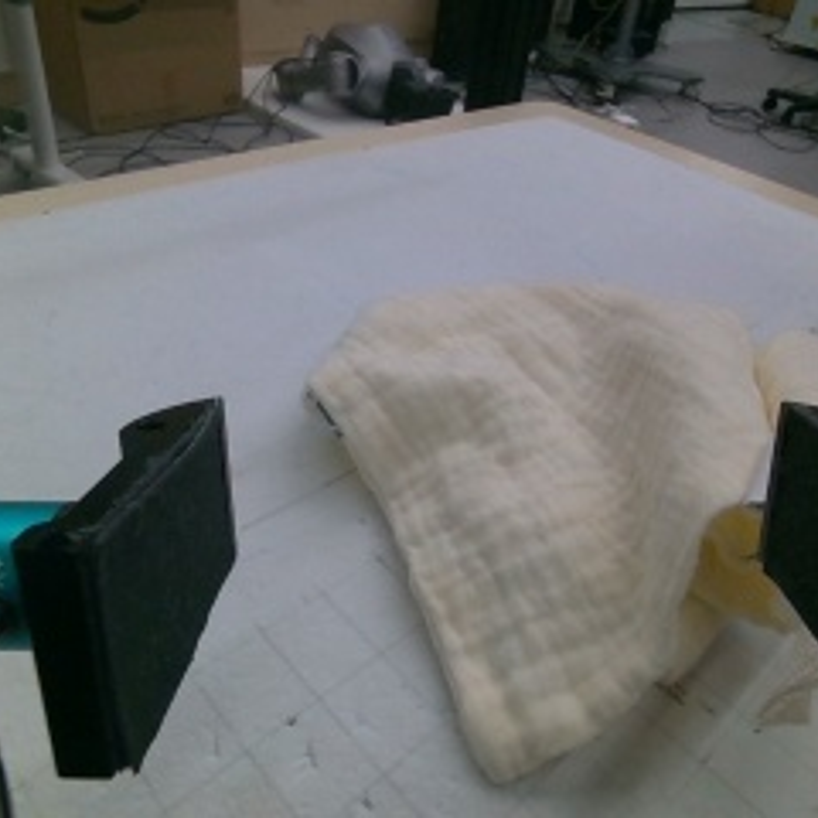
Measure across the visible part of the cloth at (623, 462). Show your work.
Physical span ≈ 10.2 cm
Opposite edges: (404, 561), (758, 402)
Span in pixels = √((758 - 404)² + (561 - 402)²) = 388 px
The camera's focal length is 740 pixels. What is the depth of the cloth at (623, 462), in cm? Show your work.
Depth = focal length · physical span / span in pixels = 740 · 10.2 / 388 = 19.5 cm
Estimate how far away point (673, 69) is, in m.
3.399
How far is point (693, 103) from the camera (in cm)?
321.9
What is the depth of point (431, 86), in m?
2.286
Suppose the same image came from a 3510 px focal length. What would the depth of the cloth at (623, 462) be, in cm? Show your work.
Depth = focal length · physical span / span in pixels = 3510 · 10.2 / 388 = 92.3 cm
